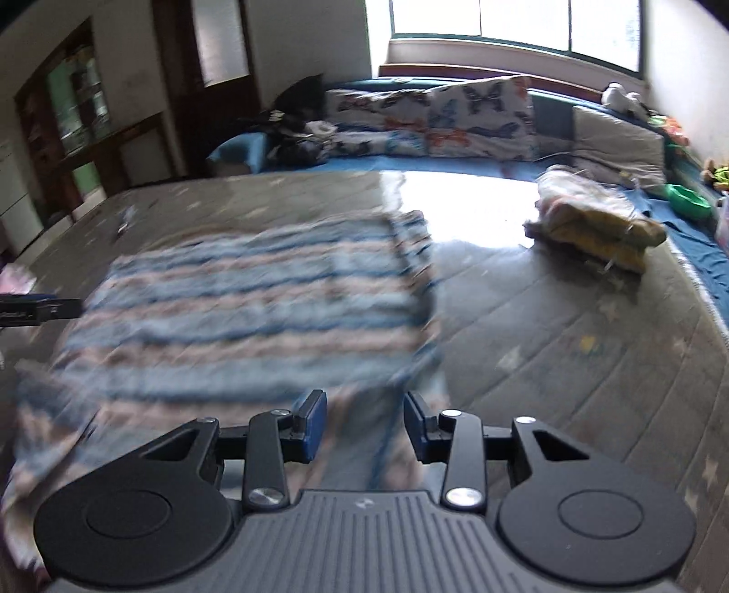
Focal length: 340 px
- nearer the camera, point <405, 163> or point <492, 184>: point <492, 184>
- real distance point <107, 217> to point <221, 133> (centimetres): 206.0
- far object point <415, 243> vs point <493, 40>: point <493, 40>
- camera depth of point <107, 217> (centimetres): 55.2
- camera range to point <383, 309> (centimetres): 27.0
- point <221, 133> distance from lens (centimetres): 215.2
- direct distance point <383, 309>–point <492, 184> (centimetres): 32.8
